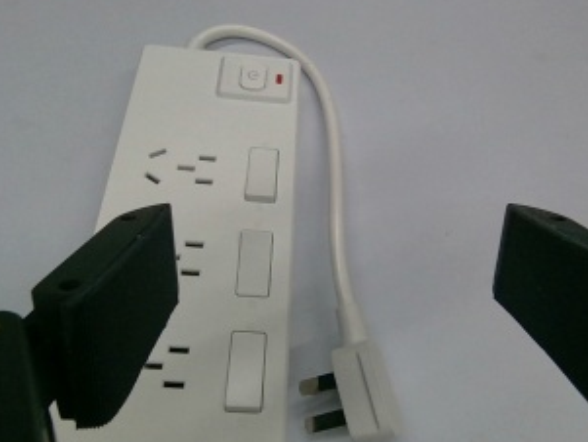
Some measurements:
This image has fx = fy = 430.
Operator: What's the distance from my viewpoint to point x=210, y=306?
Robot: 17.2 cm
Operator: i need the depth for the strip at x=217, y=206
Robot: 19.2 cm
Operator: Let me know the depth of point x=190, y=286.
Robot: 17.5 cm
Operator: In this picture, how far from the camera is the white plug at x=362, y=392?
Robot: 15.5 cm
